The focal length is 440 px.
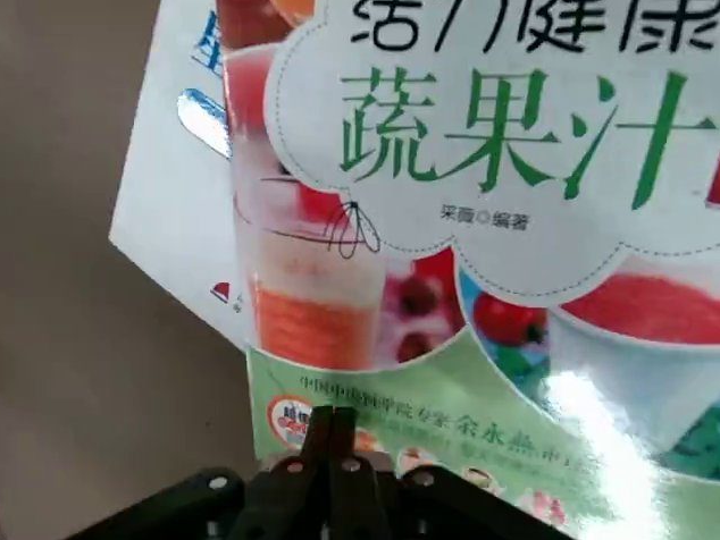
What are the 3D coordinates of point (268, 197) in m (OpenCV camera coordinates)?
(-0.030, -0.024, 0.147)

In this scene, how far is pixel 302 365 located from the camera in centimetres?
16.2

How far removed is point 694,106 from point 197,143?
15.5 centimetres

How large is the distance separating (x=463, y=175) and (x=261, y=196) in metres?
0.068

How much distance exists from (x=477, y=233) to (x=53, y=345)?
0.357 m

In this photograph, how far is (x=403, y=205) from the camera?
12.9cm

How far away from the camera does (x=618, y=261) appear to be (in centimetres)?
11.1

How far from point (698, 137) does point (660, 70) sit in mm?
17

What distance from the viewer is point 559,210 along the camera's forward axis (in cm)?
11.3

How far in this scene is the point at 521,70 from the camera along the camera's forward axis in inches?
4.21

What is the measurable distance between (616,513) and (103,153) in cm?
28.7

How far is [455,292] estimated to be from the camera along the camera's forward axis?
0.131 m

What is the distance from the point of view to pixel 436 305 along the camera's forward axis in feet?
0.441

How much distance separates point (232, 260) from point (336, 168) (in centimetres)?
7.4

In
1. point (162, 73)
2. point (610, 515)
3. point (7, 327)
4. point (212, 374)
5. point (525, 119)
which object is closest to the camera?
point (525, 119)

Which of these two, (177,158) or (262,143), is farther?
(177,158)

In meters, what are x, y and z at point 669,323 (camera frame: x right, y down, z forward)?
(0.079, 0.014, 0.111)

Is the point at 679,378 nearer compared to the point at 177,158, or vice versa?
the point at 679,378

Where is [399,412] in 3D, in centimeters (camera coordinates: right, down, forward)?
(1.4, 4.9, 15.2)

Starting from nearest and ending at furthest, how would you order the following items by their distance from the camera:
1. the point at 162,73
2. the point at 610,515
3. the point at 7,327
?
the point at 610,515, the point at 162,73, the point at 7,327

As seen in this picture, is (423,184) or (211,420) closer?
(423,184)

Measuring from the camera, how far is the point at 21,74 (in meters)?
0.251

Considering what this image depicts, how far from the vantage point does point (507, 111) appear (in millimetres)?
111
